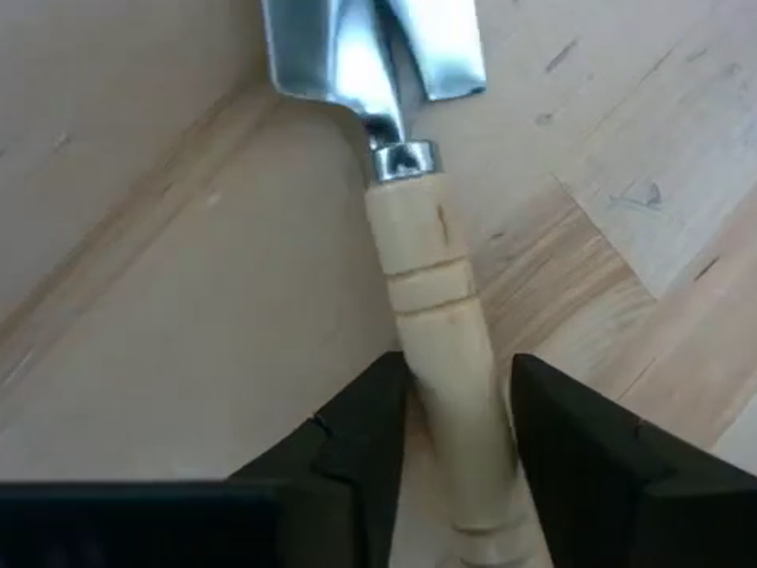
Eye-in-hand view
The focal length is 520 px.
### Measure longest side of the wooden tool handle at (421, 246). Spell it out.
Seven centimetres

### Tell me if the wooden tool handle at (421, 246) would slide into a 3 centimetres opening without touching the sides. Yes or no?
Yes

